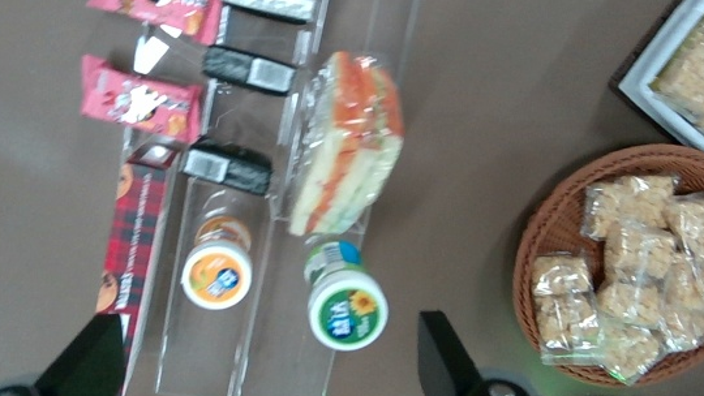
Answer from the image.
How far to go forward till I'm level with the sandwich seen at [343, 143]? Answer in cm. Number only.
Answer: 16.0
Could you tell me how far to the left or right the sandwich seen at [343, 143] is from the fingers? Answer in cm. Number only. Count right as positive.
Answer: 3.1
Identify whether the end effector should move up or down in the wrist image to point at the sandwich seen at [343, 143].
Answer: up
